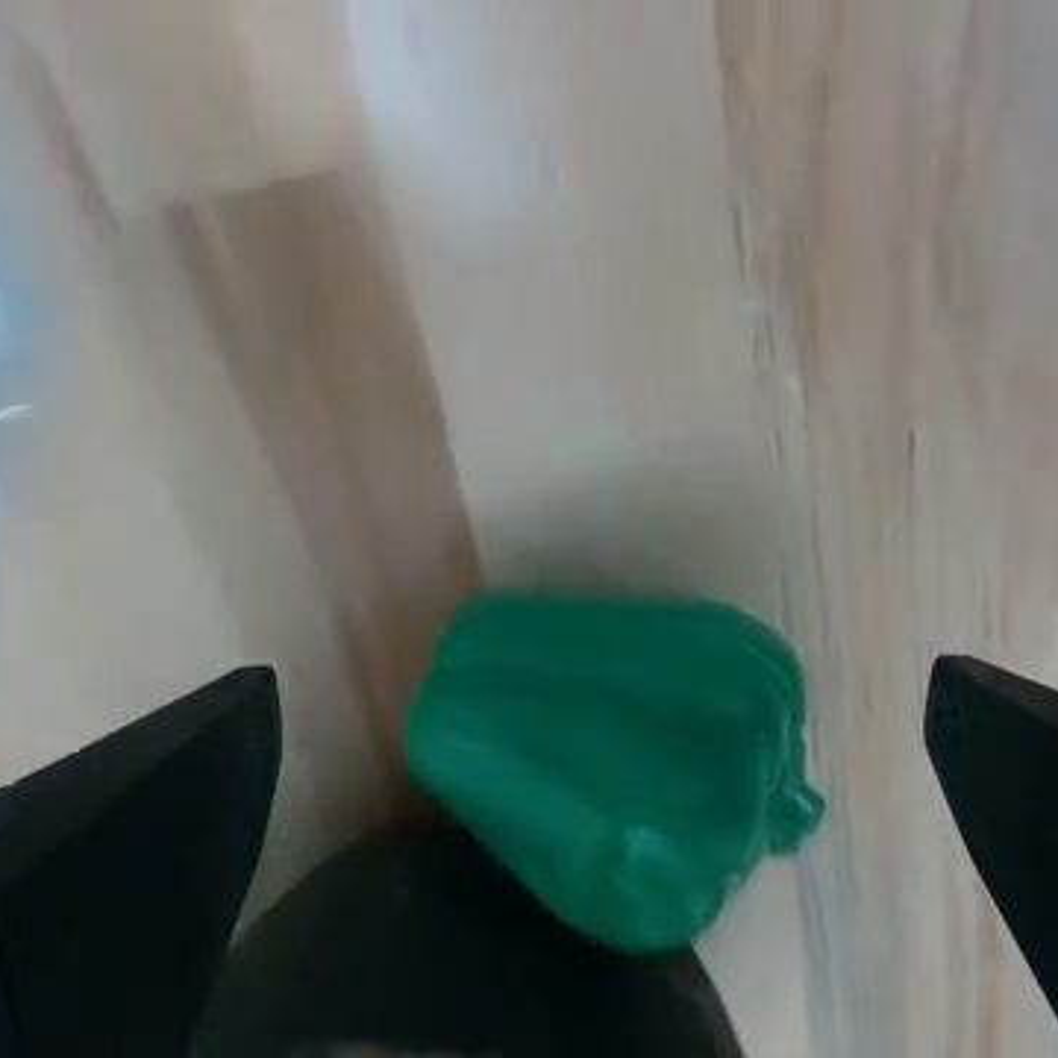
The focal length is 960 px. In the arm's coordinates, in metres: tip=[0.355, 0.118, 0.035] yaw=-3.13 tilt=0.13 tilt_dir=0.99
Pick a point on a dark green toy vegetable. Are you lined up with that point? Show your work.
Dark green toy vegetable: pixel (606, 771)
Going straight down, the gripper lands at: (598, 612)
Offset right in the picture ≈ 0.001 m
Offset up in the picture ≈ -0.014 m
Picture right, in the arm's axes = (cos(yaw), sin(yaw)) = (cos(-3.13), sin(-3.13)) = (-1.000, -0.012)
Picture up, in the arm's axes = (-sin(yaw), cos(yaw)) = (0.012, -1.000)
Move = offset right × picture right + offset up × picture up = 0.001 × (-1.000, -0.012) + (-0.014) × (0.012, -1.000) = (-0.001, 0.014) m
Target = tip + move = (0.355, 0.118) + (-0.001, 0.014) = (0.354, 0.132) m
Distance to move = √((-0.001)² + 0.014²) = 0.014 m
Lined up (within 0.02 m)? 0.014 < 0.02, so yes
